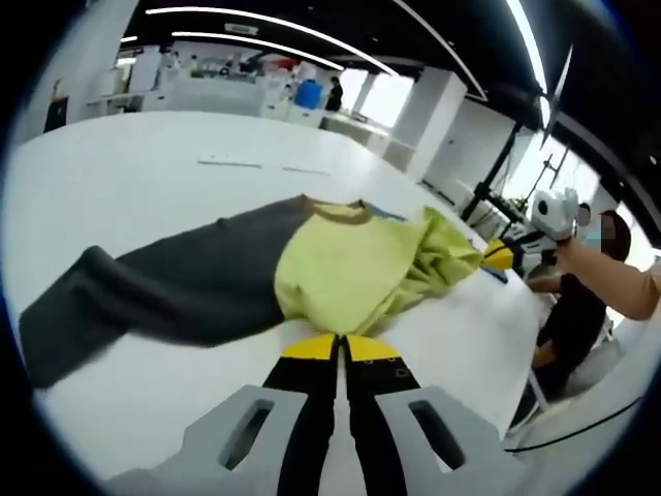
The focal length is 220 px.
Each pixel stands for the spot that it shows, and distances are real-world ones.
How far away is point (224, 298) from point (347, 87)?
23.171 ft

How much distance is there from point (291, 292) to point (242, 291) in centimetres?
4.4

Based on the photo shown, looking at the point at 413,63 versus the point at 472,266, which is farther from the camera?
the point at 413,63

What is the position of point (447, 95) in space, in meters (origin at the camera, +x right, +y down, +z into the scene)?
(2.039, -2.796, 3.038)

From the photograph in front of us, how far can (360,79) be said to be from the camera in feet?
16.18

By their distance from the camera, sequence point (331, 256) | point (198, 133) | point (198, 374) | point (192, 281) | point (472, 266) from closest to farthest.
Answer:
point (198, 374), point (192, 281), point (331, 256), point (472, 266), point (198, 133)

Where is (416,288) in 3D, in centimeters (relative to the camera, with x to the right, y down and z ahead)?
(9.3, 5.3, 24.9)

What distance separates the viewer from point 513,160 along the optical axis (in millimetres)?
3028

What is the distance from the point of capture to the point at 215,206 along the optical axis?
25.7 cm

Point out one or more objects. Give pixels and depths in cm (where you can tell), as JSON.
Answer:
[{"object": "white table", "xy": [124, 176]}, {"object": "dark grey sleeve", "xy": [155, 300], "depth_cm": 12.2}]

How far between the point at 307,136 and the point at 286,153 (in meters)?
0.28

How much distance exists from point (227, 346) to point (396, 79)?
6.10 meters

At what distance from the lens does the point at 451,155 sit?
4.09 metres

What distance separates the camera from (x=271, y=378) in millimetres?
69

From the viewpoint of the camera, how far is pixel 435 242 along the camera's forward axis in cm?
26.4

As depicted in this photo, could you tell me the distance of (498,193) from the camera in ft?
2.02

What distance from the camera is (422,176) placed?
4.24 metres

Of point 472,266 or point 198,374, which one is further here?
point 472,266
